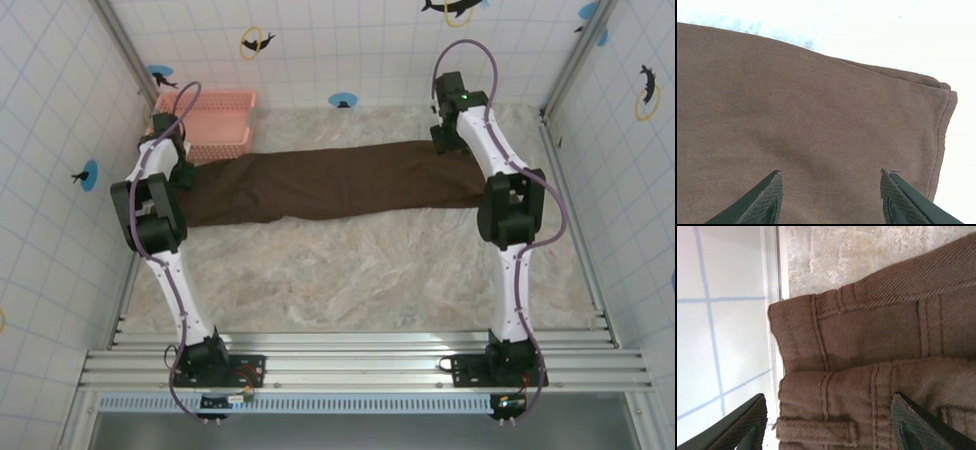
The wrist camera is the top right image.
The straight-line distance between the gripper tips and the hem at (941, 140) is 20.7 centimetres.
